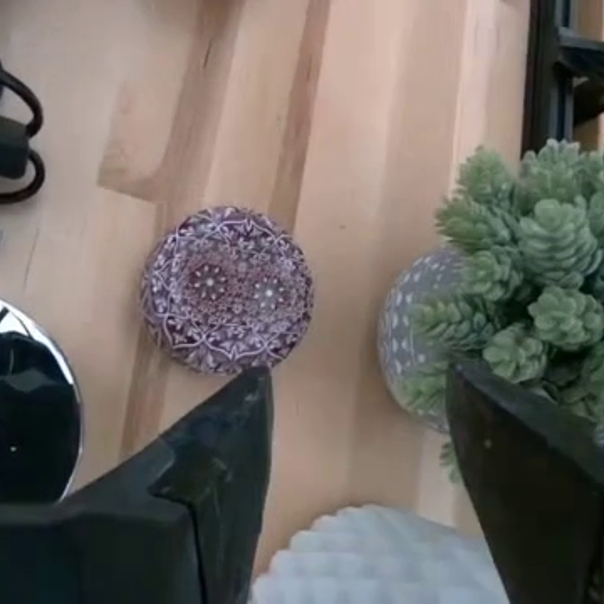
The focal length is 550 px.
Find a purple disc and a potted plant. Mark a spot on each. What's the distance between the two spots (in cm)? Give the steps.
Purple disc: pixel (225, 286), depth ≈ 19.3 cm
Potted plant: pixel (591, 286), depth ≈ 16.7 cm
Offset across the image ≈ 11.7 cm
Depth offset = 19.3 − 16.7 = 2.6 cm
Distance = √(offset across the image² + depth offset²) = √(11.7² + 2.6²) = 12.0 cm
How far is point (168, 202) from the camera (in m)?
0.225
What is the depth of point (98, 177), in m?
0.213
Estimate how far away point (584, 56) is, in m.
0.317
